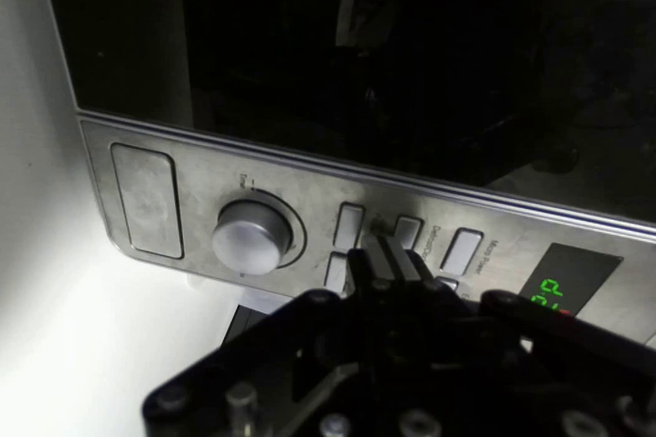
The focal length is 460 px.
> Working right-to-left across the frame, which of the display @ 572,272 and the large rectangular button @ 145,167 gets handled last, the display or the large rectangular button @ 145,167?
The large rectangular button.
> Which way could the round knob slide in the image and risk hitting the large rectangular button @ 145,167, right or left?
Left.
> Would the left-right distance between the round knob and the display start shrinking if the round knob rolled toward the right of the picture?
Yes.
